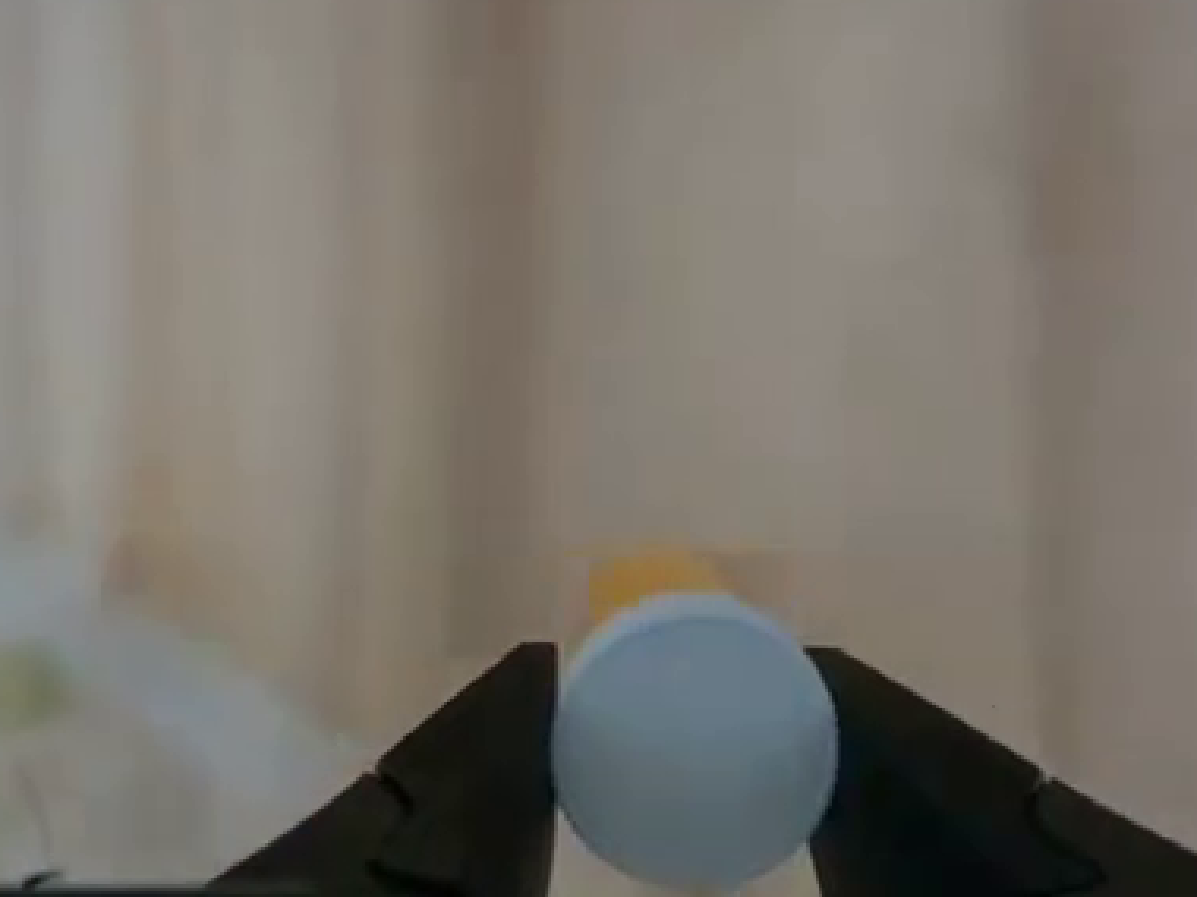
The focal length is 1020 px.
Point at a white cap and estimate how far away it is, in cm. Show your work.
Position in the image: (691, 738)
Endpoints: (694, 596), (694, 885)
Apparent size = 885 - 596 = 289 px
True size ~ 2.6 cm
Depth = focal length * true size / apparent size = 1020 * 2.6 / 289 = 9.2 cm
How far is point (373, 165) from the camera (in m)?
0.259
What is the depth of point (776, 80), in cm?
24.1
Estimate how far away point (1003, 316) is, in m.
0.231
